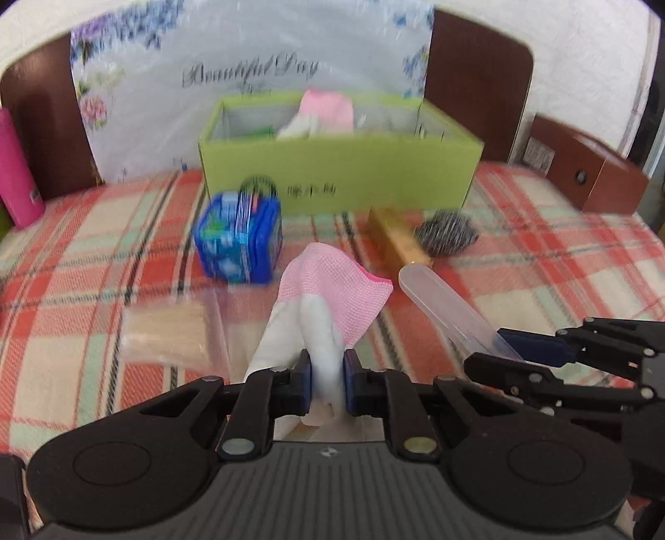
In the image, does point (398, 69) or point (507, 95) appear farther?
point (507, 95)

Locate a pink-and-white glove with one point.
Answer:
(333, 287)

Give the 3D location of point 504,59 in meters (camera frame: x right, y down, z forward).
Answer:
(0.279, -0.352, 0.335)

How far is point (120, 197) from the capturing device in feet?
1.077

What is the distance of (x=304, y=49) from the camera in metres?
0.305

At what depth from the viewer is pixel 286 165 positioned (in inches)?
10.23

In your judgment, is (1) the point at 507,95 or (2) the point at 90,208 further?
(1) the point at 507,95

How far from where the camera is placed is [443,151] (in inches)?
10.69

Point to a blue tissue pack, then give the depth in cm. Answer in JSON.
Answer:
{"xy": [239, 237], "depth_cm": 20.8}

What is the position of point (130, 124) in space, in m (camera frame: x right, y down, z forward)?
(-0.266, -0.210, 0.314)

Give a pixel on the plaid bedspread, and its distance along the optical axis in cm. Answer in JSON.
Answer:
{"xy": [540, 258], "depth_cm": 30.2}

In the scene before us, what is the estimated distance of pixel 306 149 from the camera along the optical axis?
0.251 metres

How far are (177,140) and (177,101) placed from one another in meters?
0.057

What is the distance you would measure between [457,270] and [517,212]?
7.04 inches

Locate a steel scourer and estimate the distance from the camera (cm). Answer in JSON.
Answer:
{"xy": [449, 235], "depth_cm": 26.0}

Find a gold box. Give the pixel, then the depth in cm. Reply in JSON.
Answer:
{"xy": [395, 241], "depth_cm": 24.7}

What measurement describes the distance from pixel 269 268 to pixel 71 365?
188 mm

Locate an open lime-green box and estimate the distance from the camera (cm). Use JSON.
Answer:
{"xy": [341, 166], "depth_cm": 27.0}

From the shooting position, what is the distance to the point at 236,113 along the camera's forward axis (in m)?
0.346

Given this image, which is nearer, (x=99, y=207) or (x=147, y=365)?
(x=147, y=365)

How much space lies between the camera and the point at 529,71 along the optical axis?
0.351 meters

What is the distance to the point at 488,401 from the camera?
77mm

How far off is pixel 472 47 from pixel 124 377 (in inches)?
22.35
